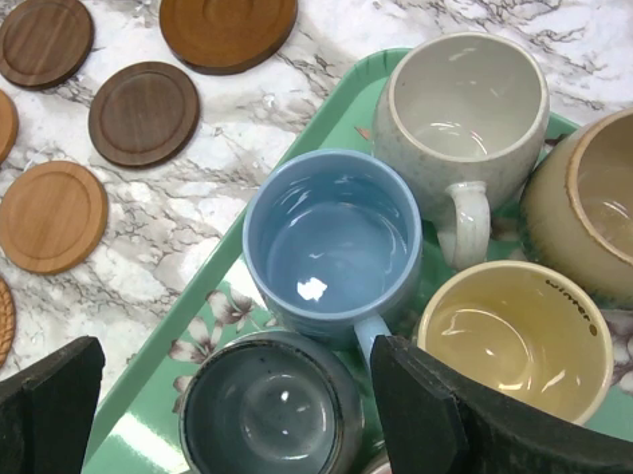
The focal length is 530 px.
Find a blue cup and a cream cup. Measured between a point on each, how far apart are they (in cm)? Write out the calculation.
Blue cup: at (331, 245), depth ~ 34.9 cm
Cream cup: at (459, 105), depth ~ 32.3 cm
Offset in the image plane ~ 11.3 cm
Depth offset = 34.9 - 32.3 = 2.6 cm
Total distance = sqrt(offset in the image plane**2 + depth offset**2) = sqrt(11.3**2 + 2.6**2) = 11.6 cm
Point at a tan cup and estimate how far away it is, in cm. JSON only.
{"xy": [620, 198], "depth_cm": 30.7}
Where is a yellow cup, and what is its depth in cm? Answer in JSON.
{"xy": [512, 339], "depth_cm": 31.1}
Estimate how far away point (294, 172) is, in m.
0.286
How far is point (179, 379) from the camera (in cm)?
35.4
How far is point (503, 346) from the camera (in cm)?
31.3
